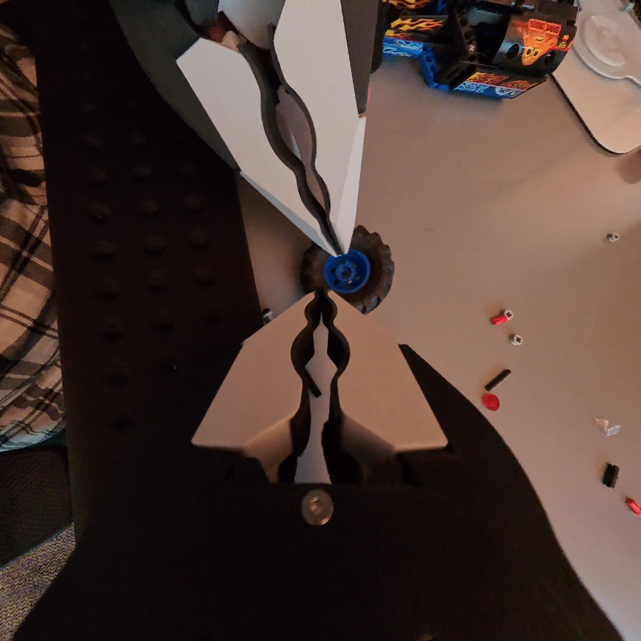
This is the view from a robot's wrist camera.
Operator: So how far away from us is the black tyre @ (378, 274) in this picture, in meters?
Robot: Roughly 0.16 m.
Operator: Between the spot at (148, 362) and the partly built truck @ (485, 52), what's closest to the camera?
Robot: The spot at (148, 362).
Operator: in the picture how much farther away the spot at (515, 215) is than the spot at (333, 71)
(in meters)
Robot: Roughly 0.13 m.
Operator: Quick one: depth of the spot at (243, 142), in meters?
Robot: Roughly 0.12 m.
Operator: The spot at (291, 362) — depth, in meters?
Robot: Roughly 0.09 m.
